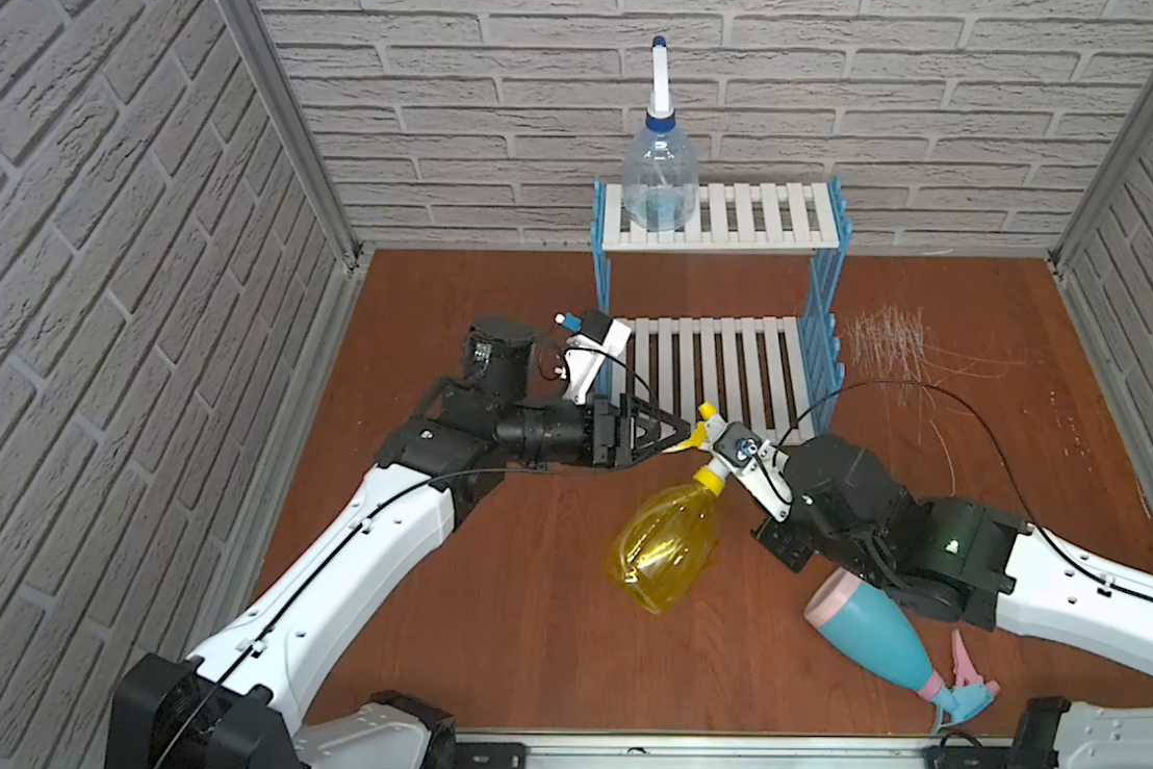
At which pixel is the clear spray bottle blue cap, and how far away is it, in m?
(660, 176), 0.888 m
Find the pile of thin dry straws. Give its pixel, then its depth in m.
(907, 366), 1.094 m
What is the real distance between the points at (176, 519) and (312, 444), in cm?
18.8
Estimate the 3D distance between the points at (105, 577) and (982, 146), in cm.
120.1
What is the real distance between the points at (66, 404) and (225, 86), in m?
0.444
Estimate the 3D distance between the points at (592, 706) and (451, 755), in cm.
16.5
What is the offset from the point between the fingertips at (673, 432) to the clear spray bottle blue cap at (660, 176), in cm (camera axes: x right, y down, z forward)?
-1.5, -28.0, 15.0
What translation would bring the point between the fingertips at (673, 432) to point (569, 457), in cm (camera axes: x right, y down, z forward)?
-9.4, 1.4, -6.1
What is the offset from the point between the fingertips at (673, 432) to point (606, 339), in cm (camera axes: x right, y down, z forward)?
-6.4, -9.1, -2.9
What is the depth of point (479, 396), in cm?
61.3
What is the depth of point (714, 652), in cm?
84.2
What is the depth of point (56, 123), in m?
0.663
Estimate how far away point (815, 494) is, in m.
0.555
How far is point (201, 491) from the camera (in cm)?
89.2
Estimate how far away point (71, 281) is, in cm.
68.4
